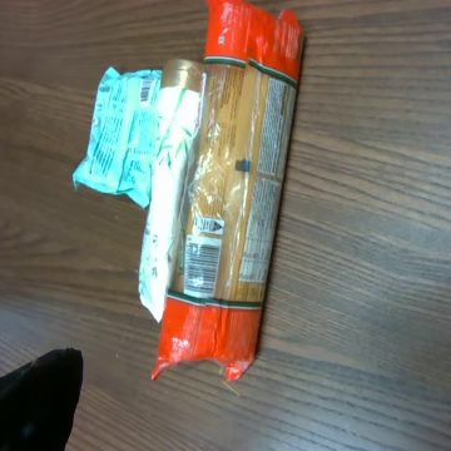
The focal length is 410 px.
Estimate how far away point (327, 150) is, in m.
0.330
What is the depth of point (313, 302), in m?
0.323
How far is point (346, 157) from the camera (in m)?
0.324
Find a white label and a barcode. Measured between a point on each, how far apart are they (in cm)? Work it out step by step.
White label: at (262, 218), depth: about 31.8 cm
Barcode: at (204, 246), depth: about 30.1 cm
Offset in the image plane: about 4.7 cm
Depth offset = 31.8 - 30.1 = 1.7 cm
Straight-line distance = sqrt(offset in the image plane^2 + depth offset^2) = sqrt(4.7^2 + 1.7^2) = 5.0 cm
